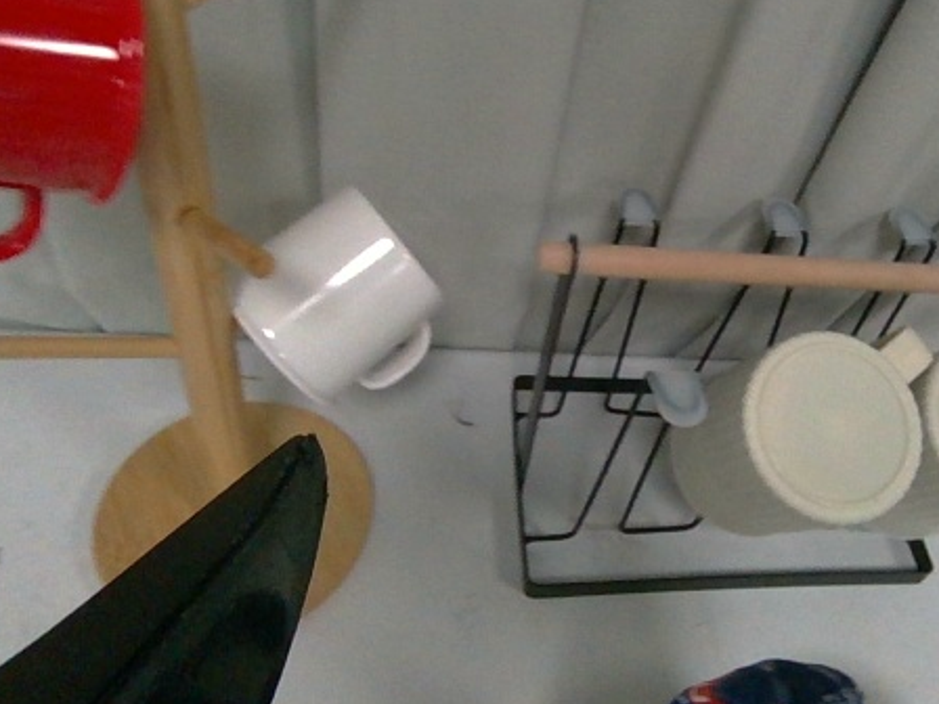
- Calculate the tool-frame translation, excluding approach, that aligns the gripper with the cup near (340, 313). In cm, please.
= 9.9 to the left, then 10.6 down
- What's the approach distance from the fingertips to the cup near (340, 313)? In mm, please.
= 193
